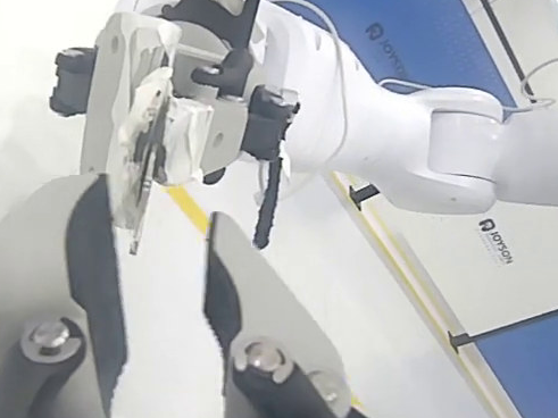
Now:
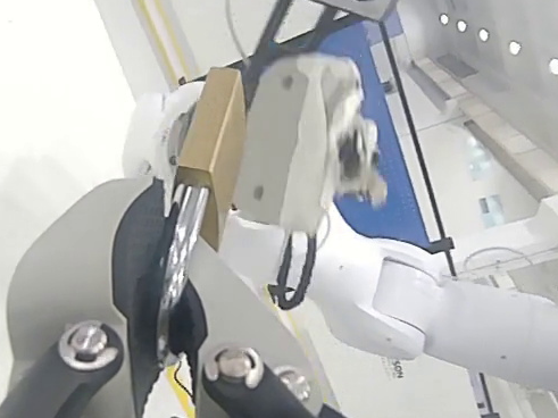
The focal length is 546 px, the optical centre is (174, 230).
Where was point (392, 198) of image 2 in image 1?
[469, 73]
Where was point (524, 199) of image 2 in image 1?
out of view
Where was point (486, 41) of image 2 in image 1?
out of view
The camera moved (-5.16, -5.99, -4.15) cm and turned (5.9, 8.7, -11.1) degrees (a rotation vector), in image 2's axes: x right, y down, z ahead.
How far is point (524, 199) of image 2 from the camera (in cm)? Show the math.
Same point in image 1: out of view, so can't triangulate
Estimated depth ≈ 648.2 cm
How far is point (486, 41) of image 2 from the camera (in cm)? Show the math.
Same point in image 1: out of view, so can't triangulate
Estimated depth ≈ 778.7 cm
